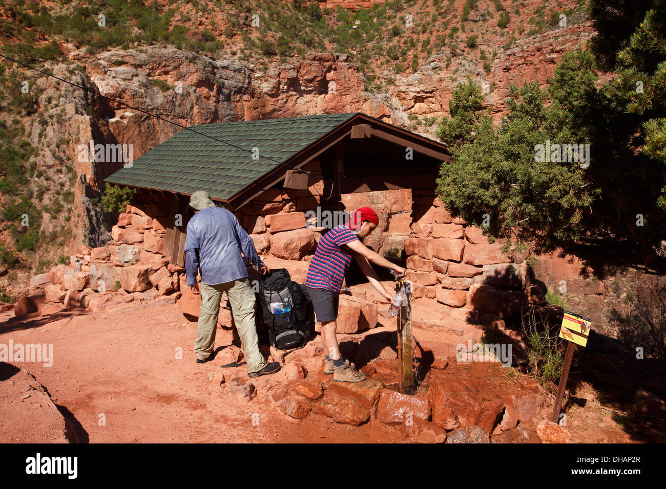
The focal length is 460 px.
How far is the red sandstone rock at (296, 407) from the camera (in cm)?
433.6
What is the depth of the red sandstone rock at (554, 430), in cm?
432.0
